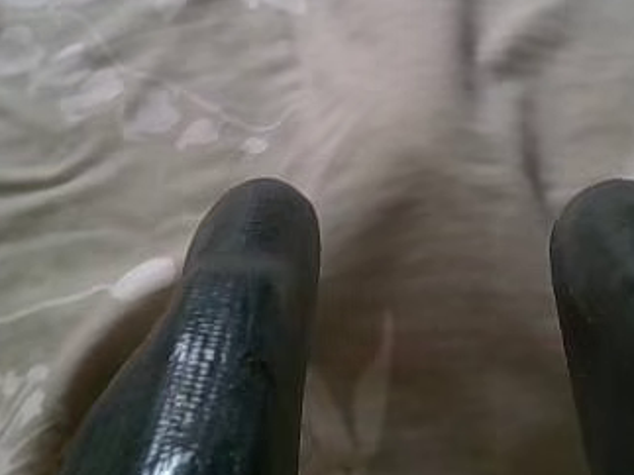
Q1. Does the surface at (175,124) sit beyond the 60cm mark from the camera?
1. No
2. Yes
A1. 1.

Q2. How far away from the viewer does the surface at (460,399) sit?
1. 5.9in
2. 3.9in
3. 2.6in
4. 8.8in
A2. 4.

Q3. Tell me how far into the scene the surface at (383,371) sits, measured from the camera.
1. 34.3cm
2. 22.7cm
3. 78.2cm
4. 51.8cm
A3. 2.

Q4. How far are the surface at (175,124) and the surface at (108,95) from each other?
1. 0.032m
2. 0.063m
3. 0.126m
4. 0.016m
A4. 1.

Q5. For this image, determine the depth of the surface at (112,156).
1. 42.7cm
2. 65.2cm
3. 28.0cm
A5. 3.

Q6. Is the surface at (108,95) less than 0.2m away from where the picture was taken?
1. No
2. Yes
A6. 1.

